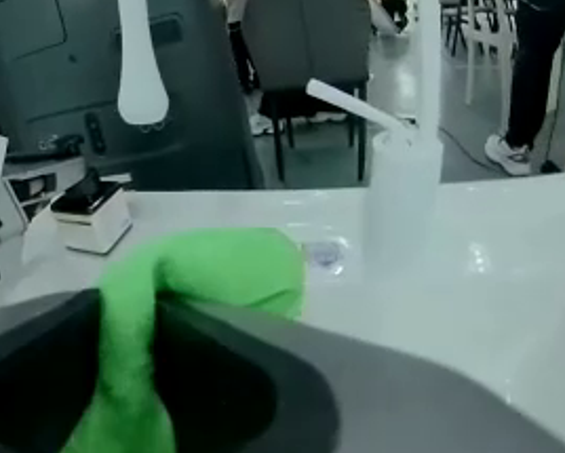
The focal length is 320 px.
[request] i need the depth for the cloth near column 201, row 266
[reply] 10.5 cm.
[request] What's the depth to the spot at column 315, row 405?
[reply] 6.3 cm.
[request] Work out how far the dispenser near column 89, row 207 is from the camera's viewpoint.
[reply] 28.2 cm.
[request] I'd like the distance from the camera to the spot at column 121, row 302.
[reply] 9.5 cm.
[request] Which is nearer in depth, the spot at column 273, row 26 or the spot at column 161, row 91?
[reply] The spot at column 161, row 91.
[request] For this image, determine the depth of the spot at column 106, row 119.
[reply] 49.6 cm.
[request] Depth of the spot at column 195, row 169 from the viewer?
[reply] 59.8 cm.
[request] i need the depth for the spot at column 98, row 41
[reply] 41.2 cm.
